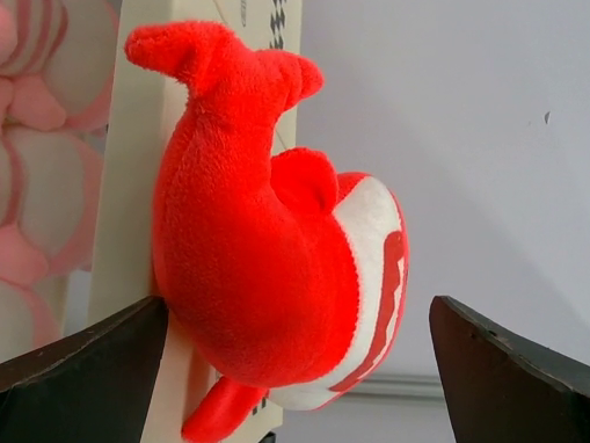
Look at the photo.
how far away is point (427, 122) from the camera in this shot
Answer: 519 mm
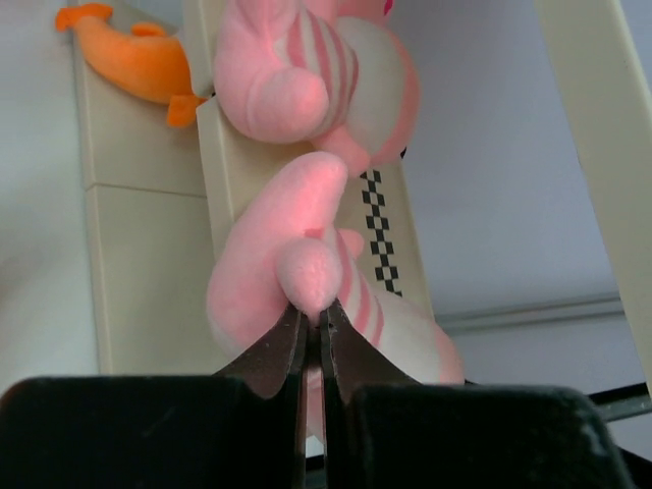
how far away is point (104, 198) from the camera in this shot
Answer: 393 mm
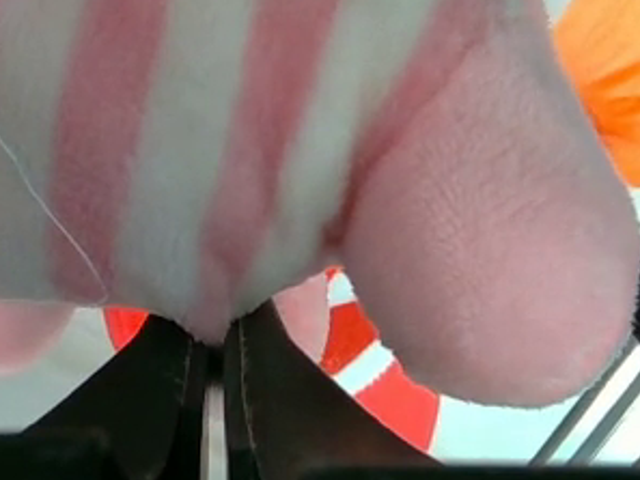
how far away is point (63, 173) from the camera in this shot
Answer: 92 mm
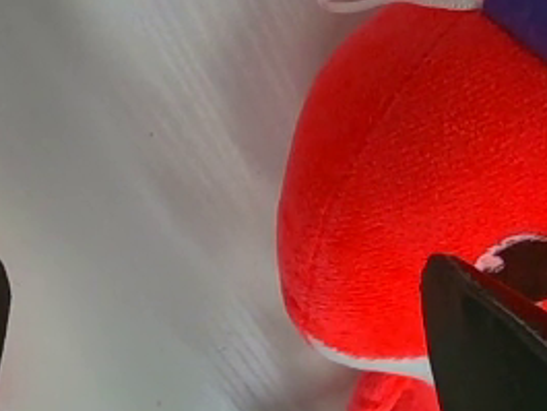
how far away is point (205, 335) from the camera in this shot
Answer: 315 mm
